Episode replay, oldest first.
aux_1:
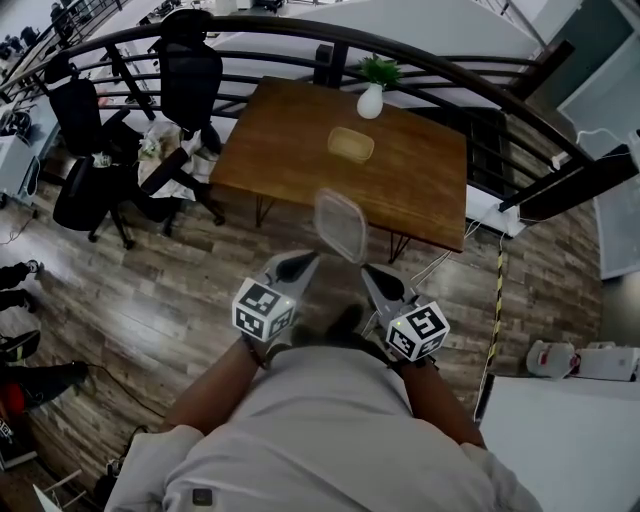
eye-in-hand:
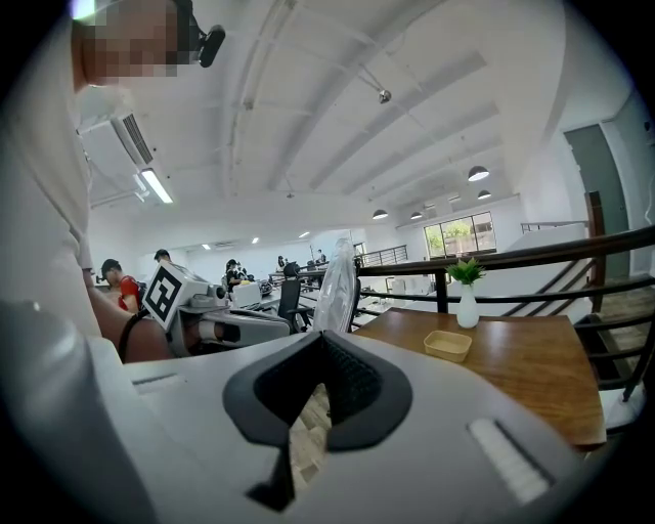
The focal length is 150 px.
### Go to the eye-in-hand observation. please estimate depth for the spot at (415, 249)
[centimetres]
660 cm

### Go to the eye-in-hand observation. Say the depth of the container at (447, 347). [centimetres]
47 cm

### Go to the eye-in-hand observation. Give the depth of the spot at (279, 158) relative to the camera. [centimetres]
342 cm

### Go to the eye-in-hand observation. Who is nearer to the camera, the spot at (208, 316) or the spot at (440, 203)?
the spot at (208, 316)

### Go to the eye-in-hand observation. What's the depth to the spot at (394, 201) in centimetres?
676 cm

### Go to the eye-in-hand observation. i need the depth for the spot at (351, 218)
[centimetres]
616 cm

